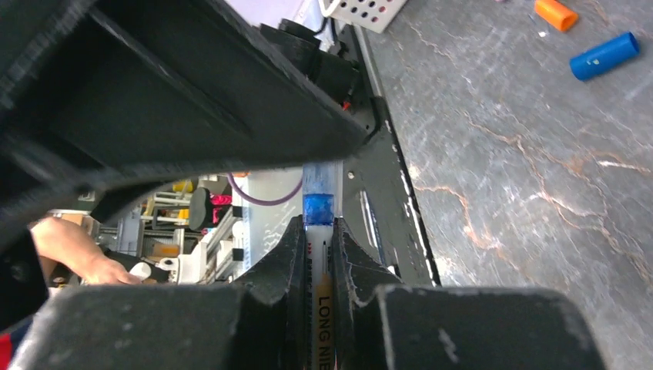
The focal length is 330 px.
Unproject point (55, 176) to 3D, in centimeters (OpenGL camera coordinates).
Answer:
(-6.8, 0.2, -8.3)

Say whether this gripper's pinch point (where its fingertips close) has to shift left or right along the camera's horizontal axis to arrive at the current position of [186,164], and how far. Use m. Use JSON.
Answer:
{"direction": "left", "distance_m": 0.038}

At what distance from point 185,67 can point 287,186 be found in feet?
1.680

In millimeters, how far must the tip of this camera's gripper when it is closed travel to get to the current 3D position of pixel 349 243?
42

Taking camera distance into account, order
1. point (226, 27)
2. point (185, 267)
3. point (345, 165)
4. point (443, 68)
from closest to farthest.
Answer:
point (226, 27), point (443, 68), point (345, 165), point (185, 267)

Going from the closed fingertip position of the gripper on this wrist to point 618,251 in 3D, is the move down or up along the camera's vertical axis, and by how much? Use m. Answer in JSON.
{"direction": "down", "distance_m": 0.022}

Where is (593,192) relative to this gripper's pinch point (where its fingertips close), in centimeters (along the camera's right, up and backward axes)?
(17.2, 1.3, -5.9)

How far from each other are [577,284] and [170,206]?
12.894 ft

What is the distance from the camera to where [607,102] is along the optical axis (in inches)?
8.25

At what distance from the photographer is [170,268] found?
0.937 m

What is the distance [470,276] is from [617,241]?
10.3 cm

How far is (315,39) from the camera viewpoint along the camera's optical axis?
39.4 cm

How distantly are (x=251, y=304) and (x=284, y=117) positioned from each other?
0.245 ft

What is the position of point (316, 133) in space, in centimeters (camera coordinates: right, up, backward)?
(-0.3, 1.6, -10.3)

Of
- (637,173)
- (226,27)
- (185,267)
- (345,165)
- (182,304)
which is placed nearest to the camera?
(182,304)

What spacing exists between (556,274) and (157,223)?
12.612ft

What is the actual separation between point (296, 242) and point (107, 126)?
0.209 feet

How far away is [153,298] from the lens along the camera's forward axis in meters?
0.033

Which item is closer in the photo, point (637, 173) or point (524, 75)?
point (637, 173)

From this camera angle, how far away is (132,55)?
0.089m

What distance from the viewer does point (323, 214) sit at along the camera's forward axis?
121 millimetres

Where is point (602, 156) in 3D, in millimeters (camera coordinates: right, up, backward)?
(175, 18, -208)

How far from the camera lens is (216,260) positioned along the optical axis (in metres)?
0.884

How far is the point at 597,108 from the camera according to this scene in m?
0.213

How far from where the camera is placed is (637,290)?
0.186m

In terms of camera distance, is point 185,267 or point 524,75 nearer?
point 524,75

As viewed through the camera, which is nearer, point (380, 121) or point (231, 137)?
point (231, 137)
